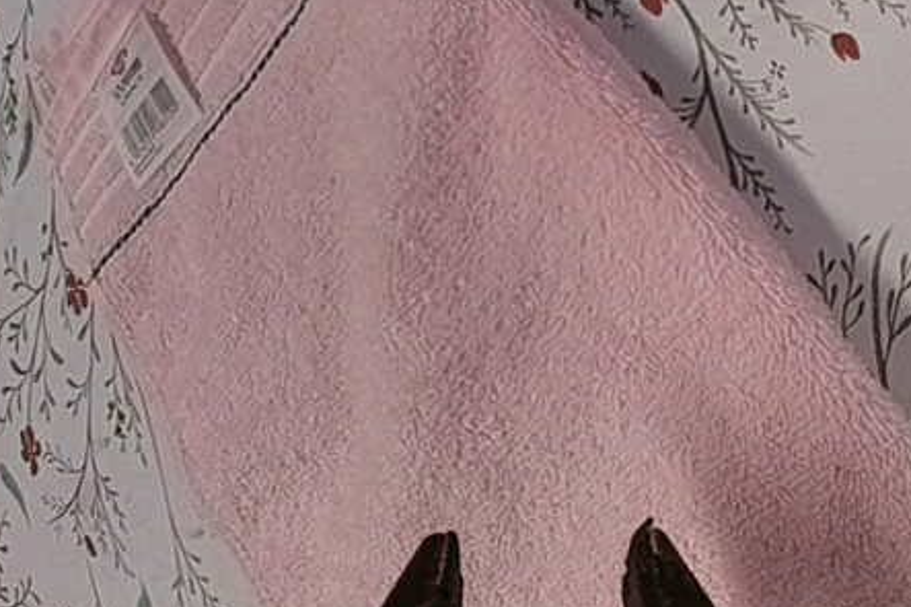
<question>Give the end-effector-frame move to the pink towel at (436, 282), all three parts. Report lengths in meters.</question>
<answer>left by 0.020, up by 0.014, forward by 0.056</answer>
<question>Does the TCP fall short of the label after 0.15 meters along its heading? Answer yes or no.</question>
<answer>no</answer>
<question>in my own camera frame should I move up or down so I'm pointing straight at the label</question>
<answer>up</answer>
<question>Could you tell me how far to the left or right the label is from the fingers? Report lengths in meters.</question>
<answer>left by 0.110</answer>
